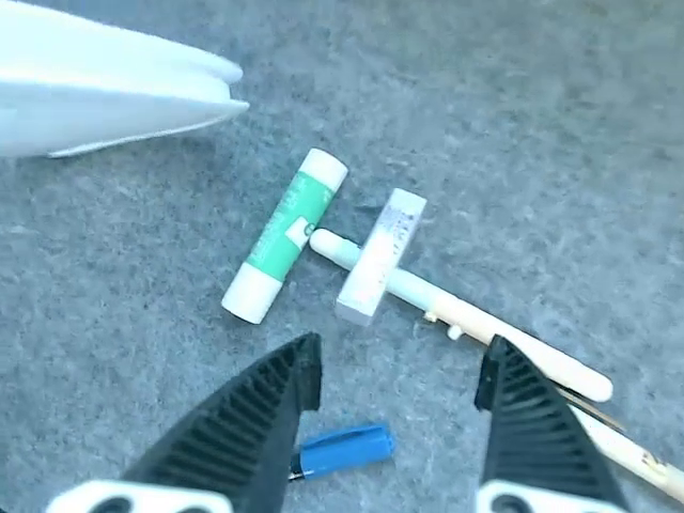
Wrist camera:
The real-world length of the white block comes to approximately 6 cm.
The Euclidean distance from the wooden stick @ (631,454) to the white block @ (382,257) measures 13 cm.
